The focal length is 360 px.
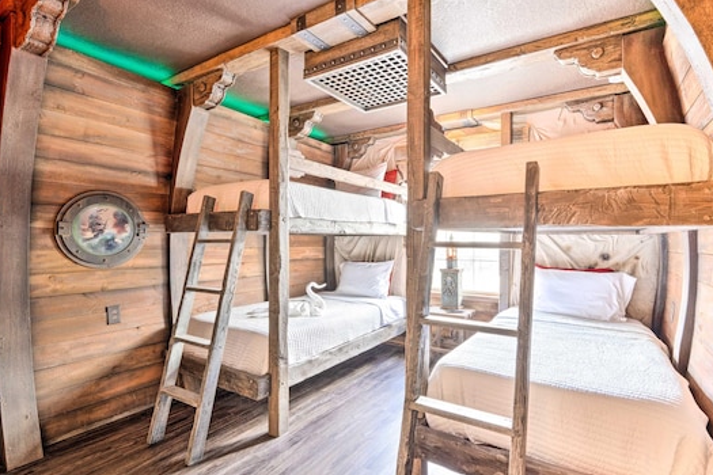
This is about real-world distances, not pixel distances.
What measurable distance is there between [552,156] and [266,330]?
1.97m

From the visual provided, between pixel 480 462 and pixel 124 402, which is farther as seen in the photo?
pixel 124 402

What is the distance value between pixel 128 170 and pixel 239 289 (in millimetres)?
1293

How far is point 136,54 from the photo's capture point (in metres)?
2.45

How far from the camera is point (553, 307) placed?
2.77 metres

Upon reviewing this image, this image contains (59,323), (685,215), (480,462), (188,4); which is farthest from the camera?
(59,323)

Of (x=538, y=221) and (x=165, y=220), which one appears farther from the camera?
(x=165, y=220)

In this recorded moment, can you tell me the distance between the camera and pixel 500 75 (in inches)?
102

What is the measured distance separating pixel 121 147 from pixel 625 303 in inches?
150

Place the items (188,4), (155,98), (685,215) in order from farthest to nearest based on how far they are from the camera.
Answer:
(155,98) > (188,4) > (685,215)

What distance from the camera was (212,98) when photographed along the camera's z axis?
2.59 m

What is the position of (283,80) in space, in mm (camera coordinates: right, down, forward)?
(-441, -961, 2289)

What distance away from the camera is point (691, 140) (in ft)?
3.57

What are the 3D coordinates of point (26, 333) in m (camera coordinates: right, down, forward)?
(-1.82, 0.53, 2.13)

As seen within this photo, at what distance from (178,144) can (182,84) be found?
44cm

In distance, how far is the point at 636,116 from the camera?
2614 millimetres

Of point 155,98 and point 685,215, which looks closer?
point 685,215

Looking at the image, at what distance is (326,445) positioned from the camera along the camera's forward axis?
212 cm

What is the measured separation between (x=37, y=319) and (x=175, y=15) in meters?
1.90

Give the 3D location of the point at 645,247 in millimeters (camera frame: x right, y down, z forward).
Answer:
(2260, 81, 2708)

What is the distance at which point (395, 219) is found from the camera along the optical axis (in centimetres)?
360

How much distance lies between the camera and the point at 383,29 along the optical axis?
1.92 metres

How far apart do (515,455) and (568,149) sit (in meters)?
1.07
